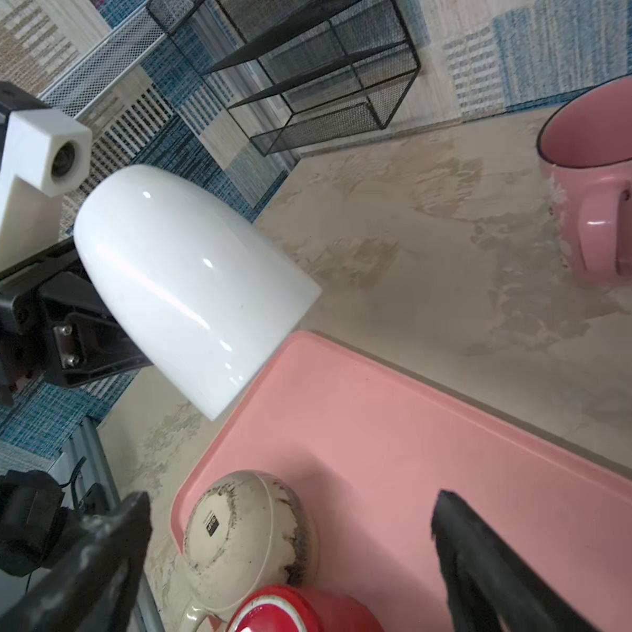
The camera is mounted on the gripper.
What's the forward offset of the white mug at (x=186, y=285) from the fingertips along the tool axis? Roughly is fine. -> 7 cm
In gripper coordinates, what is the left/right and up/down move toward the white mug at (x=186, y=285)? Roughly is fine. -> 4 cm left, 3 cm up
